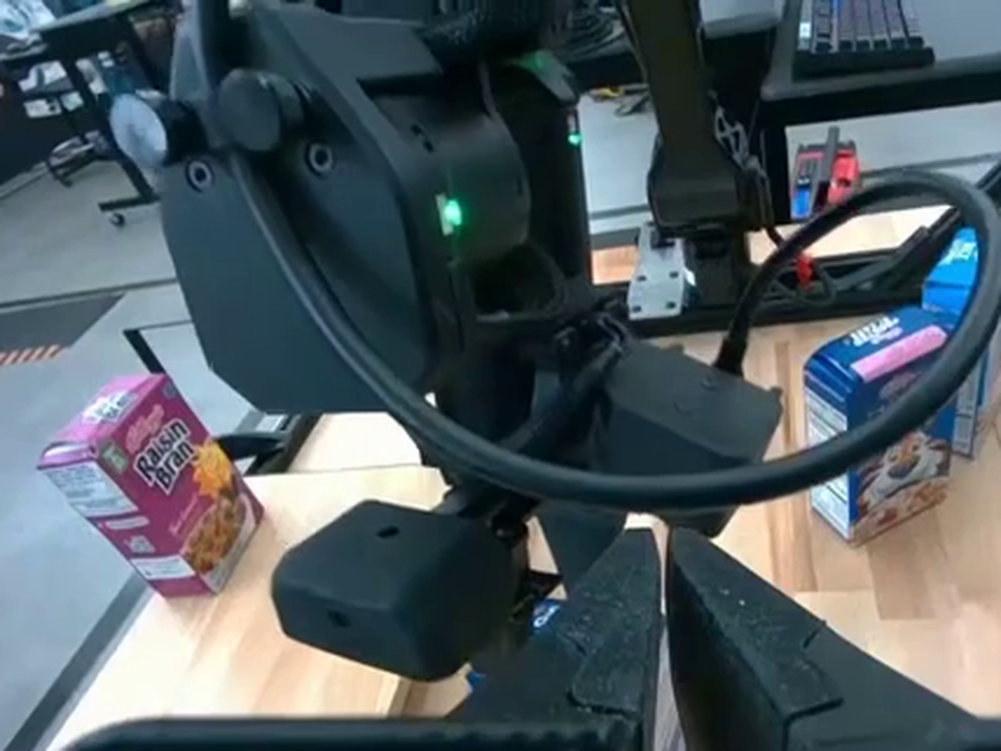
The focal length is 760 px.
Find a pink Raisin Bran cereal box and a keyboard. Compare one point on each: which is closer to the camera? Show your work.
Pink Raisin Bran cereal box: pixel (141, 469), depth ≈ 42.3 cm
Keyboard: pixel (847, 38), depth ≈ 89.6 cm
Compare the depths: 42.3 < 89.6
Closer to the camera: pink Raisin Bran cereal box
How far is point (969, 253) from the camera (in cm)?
43.8
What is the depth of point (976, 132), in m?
2.75
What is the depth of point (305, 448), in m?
0.65
